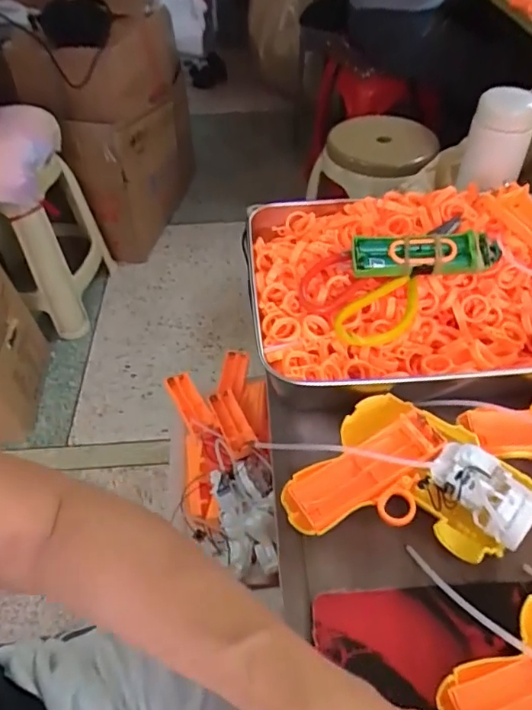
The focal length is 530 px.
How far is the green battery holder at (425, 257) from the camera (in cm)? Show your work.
Edges: (351, 259), (501, 251)
Real size ~ 12.4 cm
Size in pixels = sqrt((501 - 351)**2 + (259 - 251)**2) = 150 px
Depth = focal length * real size / size in pixels = 530 * 12.4 / 150 = 43.8 cm
